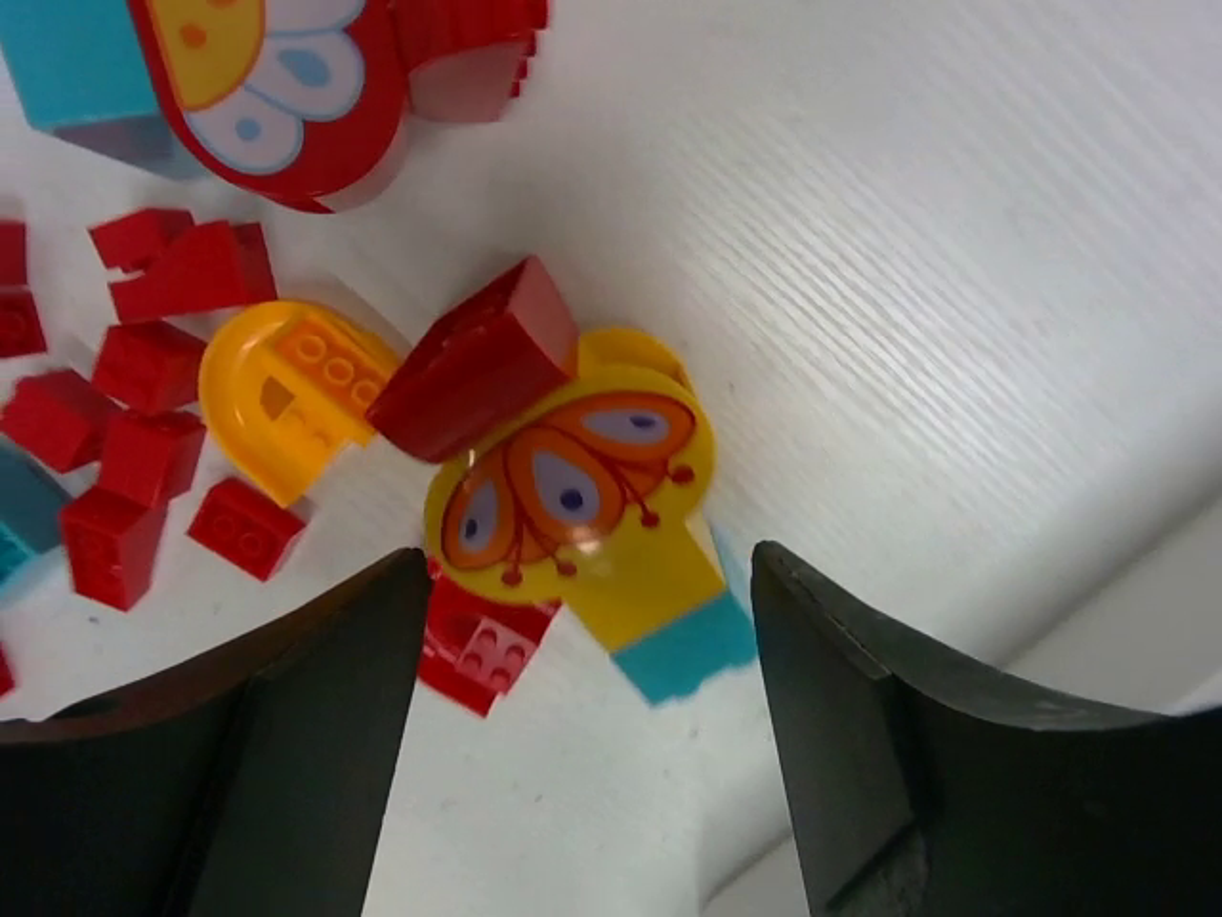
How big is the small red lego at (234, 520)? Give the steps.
True span ~ 2.4 cm
Edge pixels: (203, 500), (285, 553)
Apparent span = sqrt((285 - 203)**2 + (553 - 500)**2) = 98 px
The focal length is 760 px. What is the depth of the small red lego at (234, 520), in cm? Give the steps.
Distance = focal length * true span / apparent span = 760 * 2.4 / 98 = 18.6 cm
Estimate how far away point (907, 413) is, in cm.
18.3
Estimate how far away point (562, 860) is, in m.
0.226
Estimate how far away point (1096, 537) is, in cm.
18.9
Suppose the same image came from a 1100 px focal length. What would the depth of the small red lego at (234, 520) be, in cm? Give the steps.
Distance = focal length * true span / apparent span = 1100 * 2.4 / 98 = 26.9 cm
